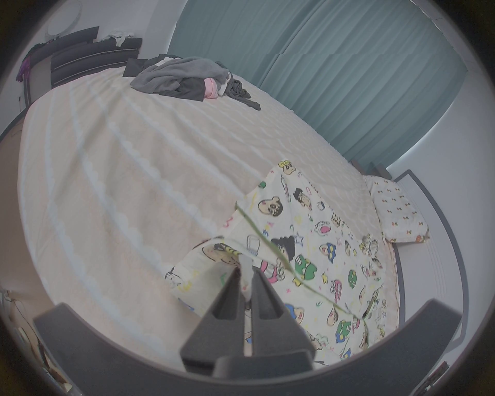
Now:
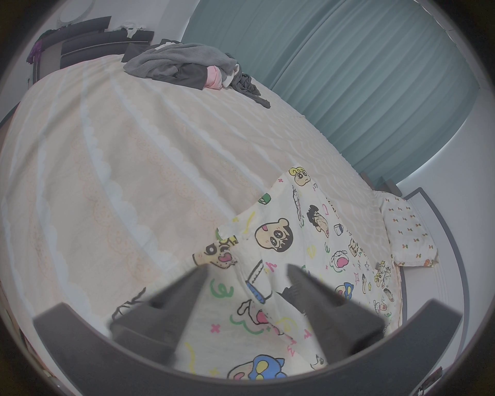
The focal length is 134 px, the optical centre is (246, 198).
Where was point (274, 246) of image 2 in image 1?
[271, 213]
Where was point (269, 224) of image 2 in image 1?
[266, 200]
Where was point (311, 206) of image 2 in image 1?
[296, 189]
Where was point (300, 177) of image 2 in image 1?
[287, 168]
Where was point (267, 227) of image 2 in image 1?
[265, 202]
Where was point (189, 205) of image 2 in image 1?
[216, 191]
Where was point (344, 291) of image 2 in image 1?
[327, 249]
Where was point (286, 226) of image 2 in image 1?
[278, 201]
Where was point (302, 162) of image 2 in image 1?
[289, 156]
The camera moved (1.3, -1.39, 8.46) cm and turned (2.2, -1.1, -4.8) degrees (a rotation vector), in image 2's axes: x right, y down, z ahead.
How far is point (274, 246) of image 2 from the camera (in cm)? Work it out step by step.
Match in image 1: (271, 213)
Lens distortion: small
With the camera's turn undone = (271, 213) rotated by (-2.2, 1.1, 4.8) degrees = (272, 220)
Shift in y = 220 - 246 = -26 px
Pixels from centre = 220 - 198 = 22 px
Depth = (focal length · move down - pixels from centre · move ahead) / shift = (134 · (-1.39) - 22 · 8.46) / (-26) = (-186.26 - 186.12) / (-26) = -372.38 / (-26) = 14.3 cm
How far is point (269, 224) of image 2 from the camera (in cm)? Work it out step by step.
Match in image 1: (266, 200)
Lens distortion: small
With the camera's turn undone = (266, 200) rotated by (-2.2, 1.1, 4.8) degrees = (268, 207)
Shift in y = 207 - 224 = -17 px
Pixels from centre = 207 - 198 = 9 px
Depth = (focal length · move down - pixels from centre · move ahead) / shift = (134 · (-1.39) - 9 · 8.46) / (-17) = (-186.26 - 76.14) / (-17) = -262.4 / (-17) = 15.4 cm
